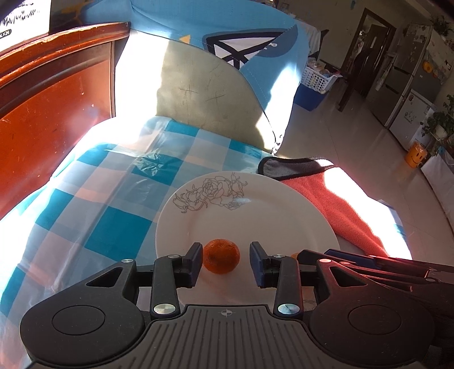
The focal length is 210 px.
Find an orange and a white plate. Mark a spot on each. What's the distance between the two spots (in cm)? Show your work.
Orange: pixel (221, 254), depth: about 17.8 cm
White plate: pixel (241, 208), depth: about 25.0 cm
Offset in the image plane: about 4.2 cm
Depth offset = 25.0 - 17.8 = 7.2 cm
Distance = sqrt(offset in the image plane^2 + depth offset^2) = sqrt(4.2^2 + 7.2^2) = 8.3 cm
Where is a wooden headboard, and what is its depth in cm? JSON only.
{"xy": [73, 95], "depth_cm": 21.5}
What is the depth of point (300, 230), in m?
0.243
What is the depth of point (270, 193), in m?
0.270
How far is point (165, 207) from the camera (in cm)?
21.1
